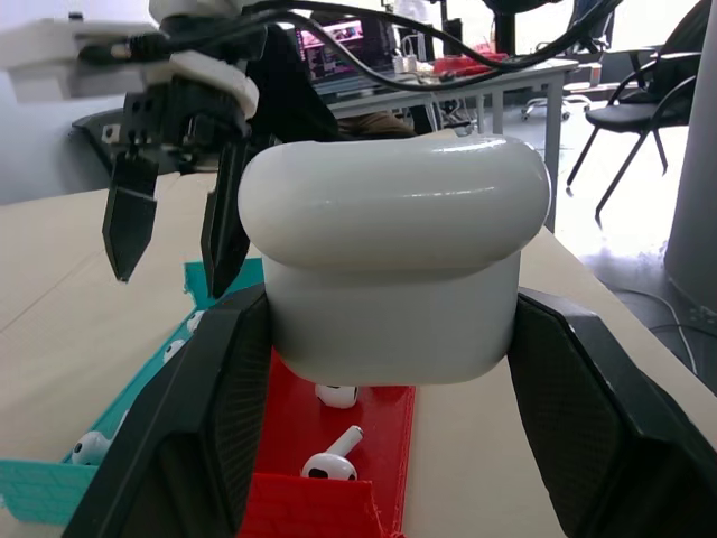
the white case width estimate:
4.8cm
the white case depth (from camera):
7.5cm
